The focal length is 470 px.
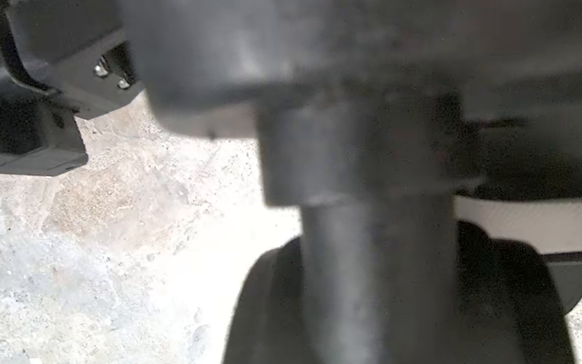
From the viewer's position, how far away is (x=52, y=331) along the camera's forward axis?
337 mm

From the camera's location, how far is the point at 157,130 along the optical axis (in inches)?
11.81

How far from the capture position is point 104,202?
12.46 inches

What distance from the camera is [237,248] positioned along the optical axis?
0.930 ft

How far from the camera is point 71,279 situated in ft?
1.080

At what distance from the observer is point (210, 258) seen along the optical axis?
0.291 m

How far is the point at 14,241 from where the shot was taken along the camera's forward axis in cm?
34.5

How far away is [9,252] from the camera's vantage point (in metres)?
0.347
